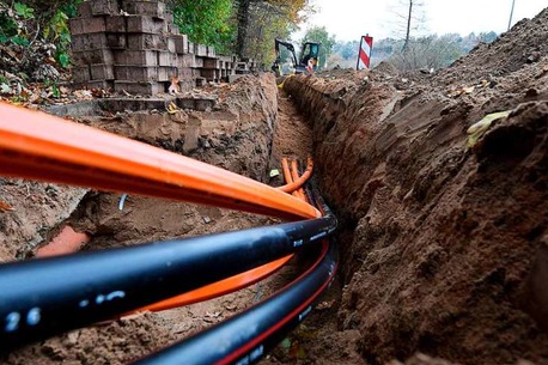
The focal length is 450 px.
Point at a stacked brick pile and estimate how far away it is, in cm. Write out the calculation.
Pixel: (139, 48)
Edges: (69, 24), (249, 70)
Size in the image = √((249 - 69)² + (70 - 24)²) = 186 px
True size ≈ 157.2 cm
Depth = focal length · true size / size in the image = 450 · 157.2 / 186 = 380.3 cm
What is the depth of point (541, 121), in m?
1.449
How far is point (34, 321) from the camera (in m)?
1.242
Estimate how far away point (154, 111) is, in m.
3.440
